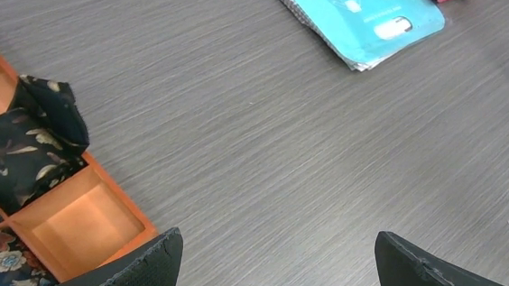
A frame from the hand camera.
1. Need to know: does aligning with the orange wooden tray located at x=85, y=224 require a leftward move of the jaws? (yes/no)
Yes
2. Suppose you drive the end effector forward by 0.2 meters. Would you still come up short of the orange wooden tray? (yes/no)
No
